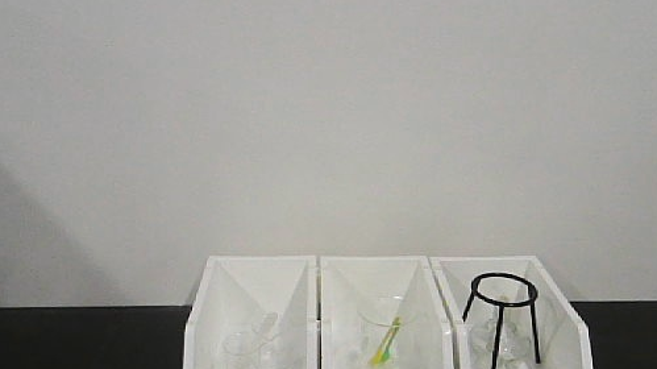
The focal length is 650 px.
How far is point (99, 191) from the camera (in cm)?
94.2
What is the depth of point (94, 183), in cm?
93.8
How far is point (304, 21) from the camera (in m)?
0.853
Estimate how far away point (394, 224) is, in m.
0.973
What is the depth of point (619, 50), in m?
0.882
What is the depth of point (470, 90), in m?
0.893
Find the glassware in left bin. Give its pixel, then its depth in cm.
(244, 355), 88.4 cm
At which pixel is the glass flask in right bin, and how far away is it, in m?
(514, 361), 0.864 m
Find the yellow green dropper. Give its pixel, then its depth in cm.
(382, 356), 85.9 cm
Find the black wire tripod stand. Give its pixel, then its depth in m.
(475, 295), 0.927 m
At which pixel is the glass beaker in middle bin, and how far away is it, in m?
(381, 324), 0.938 m
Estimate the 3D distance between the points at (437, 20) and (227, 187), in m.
0.371
